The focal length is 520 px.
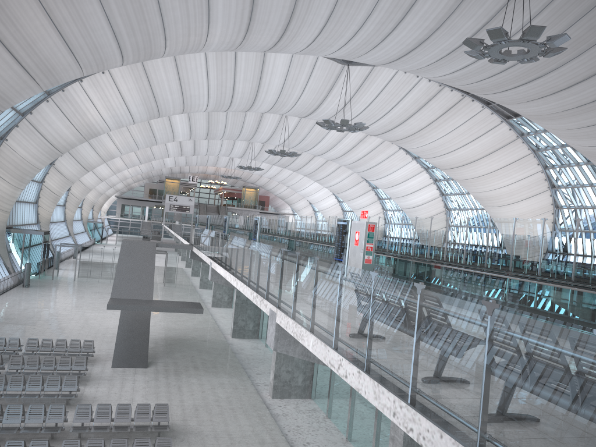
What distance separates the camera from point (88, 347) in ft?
71.1

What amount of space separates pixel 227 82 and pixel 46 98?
42.4ft

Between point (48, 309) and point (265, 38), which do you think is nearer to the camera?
point (265, 38)

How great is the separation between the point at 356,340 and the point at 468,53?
19.0m

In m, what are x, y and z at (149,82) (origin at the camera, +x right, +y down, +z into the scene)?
(-10.92, -10.41, 38.06)

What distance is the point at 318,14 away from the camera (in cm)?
2493

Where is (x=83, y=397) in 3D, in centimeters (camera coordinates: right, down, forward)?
(-731, 592, 1758)

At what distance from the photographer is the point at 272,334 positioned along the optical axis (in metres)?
9.37

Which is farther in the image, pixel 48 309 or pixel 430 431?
pixel 48 309

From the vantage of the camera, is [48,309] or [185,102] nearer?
[48,309]

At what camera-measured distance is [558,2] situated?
24477 mm

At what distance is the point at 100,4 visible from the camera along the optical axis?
68.9 ft

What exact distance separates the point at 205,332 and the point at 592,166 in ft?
111

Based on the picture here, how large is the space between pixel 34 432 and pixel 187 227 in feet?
64.3

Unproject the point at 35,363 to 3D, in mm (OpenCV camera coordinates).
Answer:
(-9709, 5172, 19071)

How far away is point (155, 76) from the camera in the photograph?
37698 millimetres

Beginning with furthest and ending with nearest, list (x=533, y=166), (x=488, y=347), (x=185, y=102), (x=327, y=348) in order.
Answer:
(x=533, y=166), (x=185, y=102), (x=327, y=348), (x=488, y=347)

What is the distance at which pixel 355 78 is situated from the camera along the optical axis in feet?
134

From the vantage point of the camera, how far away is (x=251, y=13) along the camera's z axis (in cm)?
2418

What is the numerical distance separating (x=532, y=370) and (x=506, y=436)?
51 centimetres

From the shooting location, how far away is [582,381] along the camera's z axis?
278 centimetres

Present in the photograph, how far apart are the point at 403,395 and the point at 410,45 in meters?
26.7

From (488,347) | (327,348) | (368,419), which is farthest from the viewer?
(368,419)
